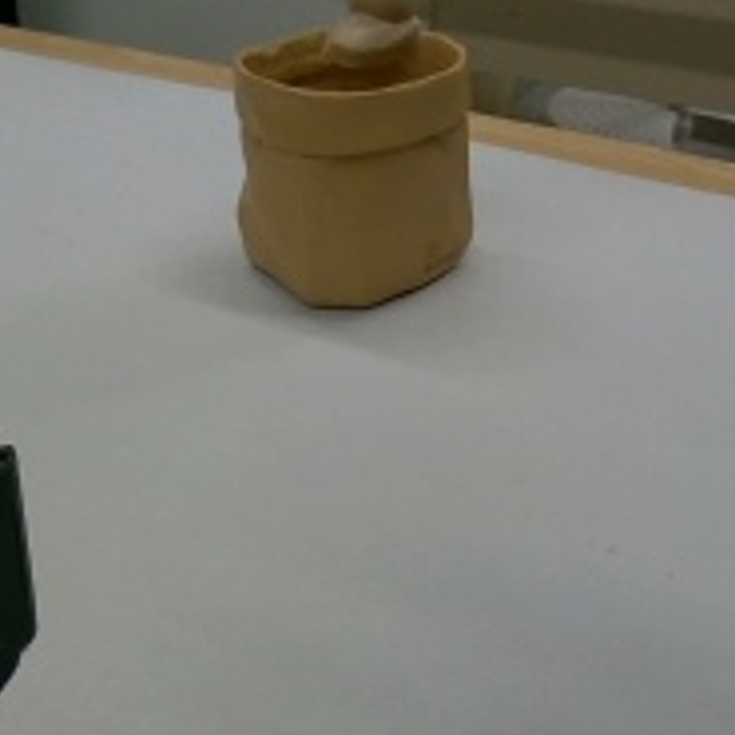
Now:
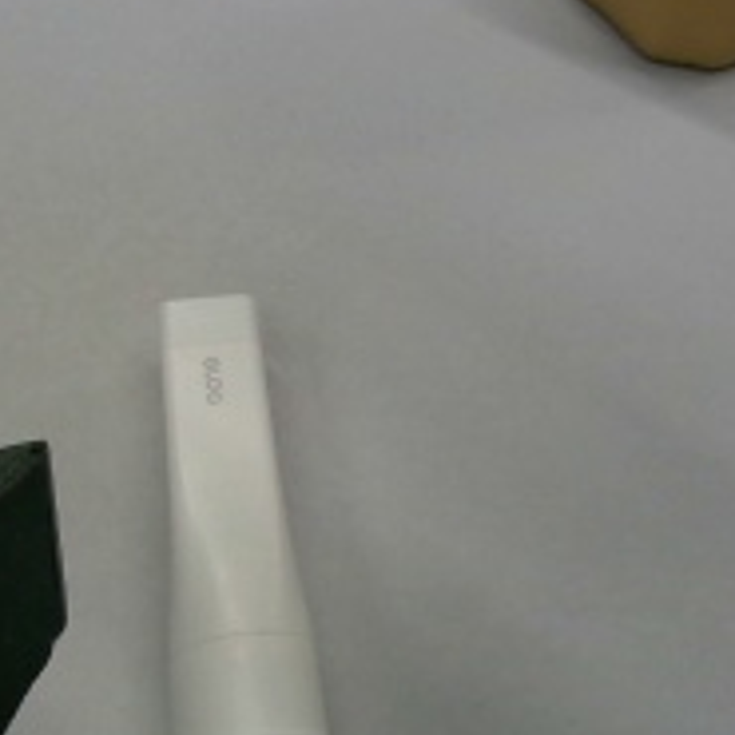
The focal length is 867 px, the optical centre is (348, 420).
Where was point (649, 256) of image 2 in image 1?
[297, 453]
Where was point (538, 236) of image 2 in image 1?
[198, 450]
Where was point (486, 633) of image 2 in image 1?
out of view
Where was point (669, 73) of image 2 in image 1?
[330, 315]
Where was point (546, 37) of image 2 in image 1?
[228, 302]
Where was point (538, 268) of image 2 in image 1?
[194, 476]
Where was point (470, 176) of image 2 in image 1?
[144, 412]
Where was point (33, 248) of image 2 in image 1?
out of view
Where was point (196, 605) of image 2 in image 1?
out of view
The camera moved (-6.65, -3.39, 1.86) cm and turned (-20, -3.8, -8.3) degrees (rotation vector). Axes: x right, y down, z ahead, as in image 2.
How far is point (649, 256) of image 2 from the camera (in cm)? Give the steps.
Match in image 1: (297, 453)
Lens distortion: small
Corrected for the turn = (297, 453) rotated by (20, 3.8, 8.3) degrees = (372, 139)
Shift in x = 372 − 649 = -277 px
Pixels from centre = 372 − 348 = 24 px
Depth = (focal length × move right − pixels from centre × move ahead) ÷ shift = (867 × (-6.65) − 24 × 1.86) ÷ (-277) = (-5765.55 − 44.64) ÷ (-277) = -5810.19 ÷ (-277) = 21.0 cm
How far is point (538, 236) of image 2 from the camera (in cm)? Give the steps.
Match in image 1: (198, 450)
Lens distortion: small
Corrected for the turn = (198, 450) rotated by (20, 3.8, 8.3) degrees = (270, 121)
Shift in x = 270 − 538 = -268 px
Pixels from centre = 270 − 348 = -78 px
Depth = (focal length × move right − pixels from centre × move ahead) ÷ shift = (867 × (-6.65) − (-78) × 1.86) ÷ (-268) = (-5765.55 − (-145.08)) ÷ (-268) = -5620.47 ÷ (-268) = 21.0 cm
